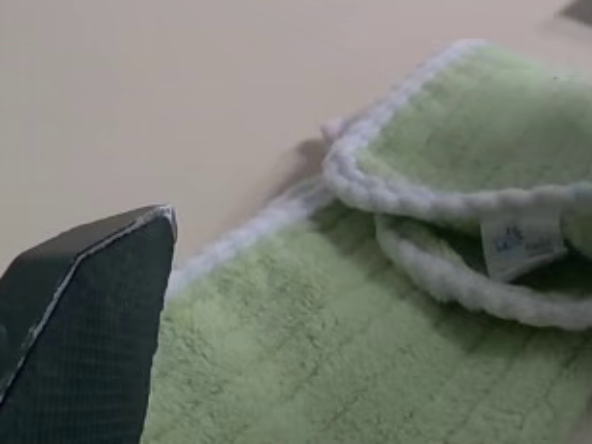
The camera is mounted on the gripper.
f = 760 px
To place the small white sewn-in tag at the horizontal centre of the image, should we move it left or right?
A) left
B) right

A

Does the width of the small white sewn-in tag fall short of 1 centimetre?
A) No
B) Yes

A

